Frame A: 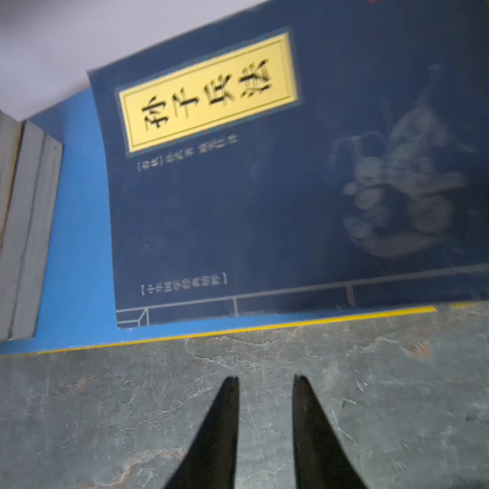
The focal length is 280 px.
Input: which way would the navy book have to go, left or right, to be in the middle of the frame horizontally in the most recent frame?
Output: Left.
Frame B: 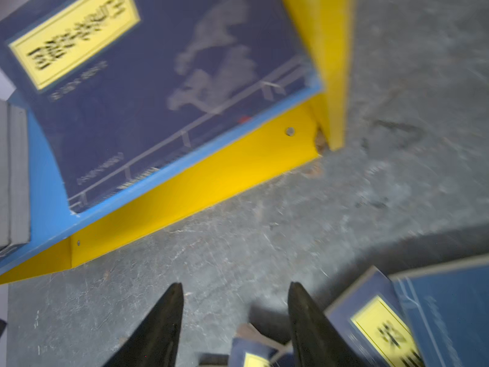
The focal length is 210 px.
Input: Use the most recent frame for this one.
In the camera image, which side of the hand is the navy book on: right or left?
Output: Left.
